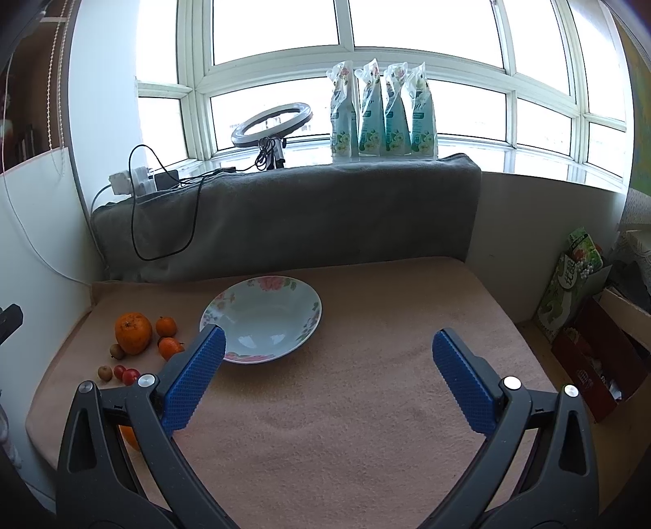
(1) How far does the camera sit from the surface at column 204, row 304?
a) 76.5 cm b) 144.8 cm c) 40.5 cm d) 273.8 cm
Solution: c
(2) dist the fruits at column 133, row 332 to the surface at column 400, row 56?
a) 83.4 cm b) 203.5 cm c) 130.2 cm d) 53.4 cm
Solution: c
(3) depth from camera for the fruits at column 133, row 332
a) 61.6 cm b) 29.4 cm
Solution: b
